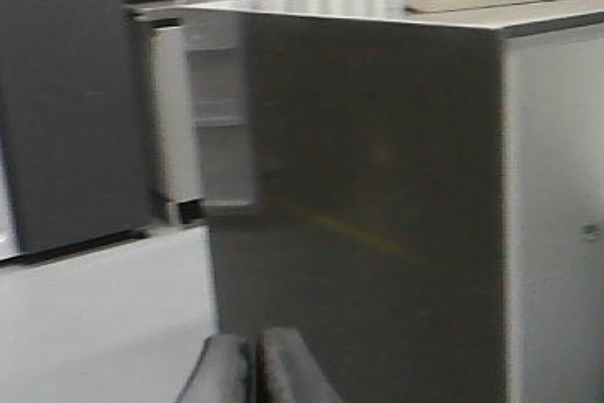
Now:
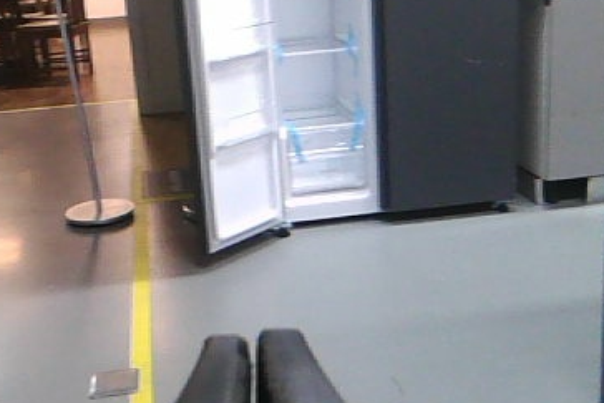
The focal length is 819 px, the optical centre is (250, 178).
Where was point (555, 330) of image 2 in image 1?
[184, 351]
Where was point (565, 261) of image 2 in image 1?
[193, 278]
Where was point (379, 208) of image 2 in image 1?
[16, 251]
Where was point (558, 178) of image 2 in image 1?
[189, 199]
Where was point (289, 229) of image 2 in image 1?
out of view
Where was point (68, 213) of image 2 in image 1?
out of view
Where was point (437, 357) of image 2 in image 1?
[72, 402]
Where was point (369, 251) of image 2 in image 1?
[3, 298]
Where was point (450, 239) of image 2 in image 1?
[87, 273]
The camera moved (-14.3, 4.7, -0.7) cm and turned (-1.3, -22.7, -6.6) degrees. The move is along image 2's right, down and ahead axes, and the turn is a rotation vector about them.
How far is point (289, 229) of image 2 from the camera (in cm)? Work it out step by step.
Match in image 1: out of view, so can't triangulate
Estimated depth ≈ 290.6 cm
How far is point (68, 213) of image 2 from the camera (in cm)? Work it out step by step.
Match in image 1: out of view, so can't triangulate
Estimated depth ≈ 323.8 cm
